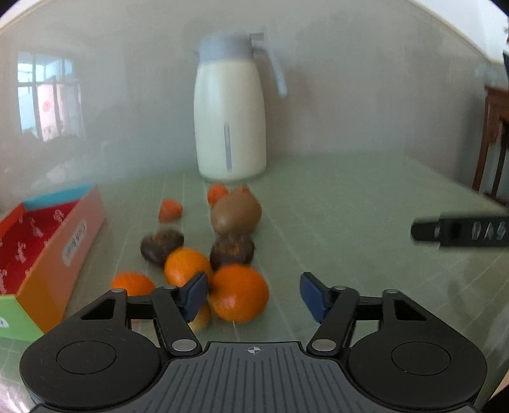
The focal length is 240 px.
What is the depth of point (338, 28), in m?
0.403
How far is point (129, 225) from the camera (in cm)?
29.1
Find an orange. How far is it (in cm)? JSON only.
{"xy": [237, 290], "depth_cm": 14.7}
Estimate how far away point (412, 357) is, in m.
0.047
